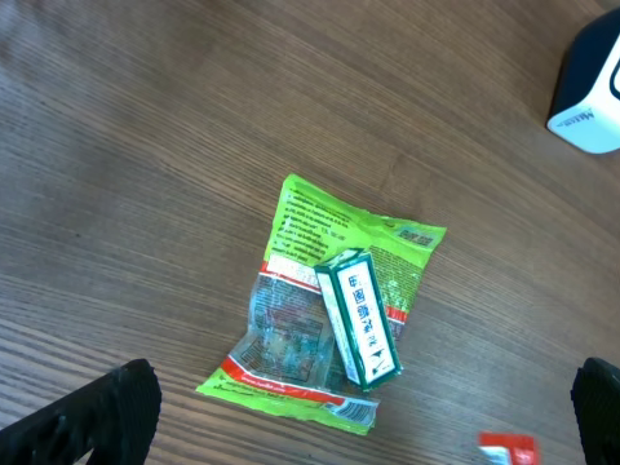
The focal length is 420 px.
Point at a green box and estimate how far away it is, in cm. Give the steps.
Position in the image: (346, 275)
Edges: (340, 253), (379, 383)
Span in pixels = sqrt((379 - 340)^2 + (383 - 253)^2) = 136 px
Actual span: about 9.7 cm
Depth = focal length * actual span / span in pixels = 420 * 9.7 / 136 = 30.0 cm
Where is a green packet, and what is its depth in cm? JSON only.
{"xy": [280, 375], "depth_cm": 28.2}
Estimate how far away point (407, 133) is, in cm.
36.2
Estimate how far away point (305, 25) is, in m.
0.324
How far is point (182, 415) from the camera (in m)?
0.286
